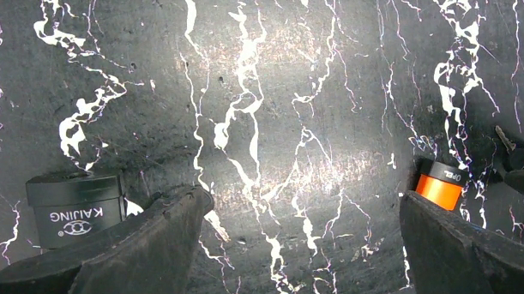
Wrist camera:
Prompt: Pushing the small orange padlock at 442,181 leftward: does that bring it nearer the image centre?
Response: yes

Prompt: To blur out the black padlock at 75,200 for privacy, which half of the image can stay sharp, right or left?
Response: right

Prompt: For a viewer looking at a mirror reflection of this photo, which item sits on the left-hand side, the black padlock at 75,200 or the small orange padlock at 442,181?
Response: the small orange padlock

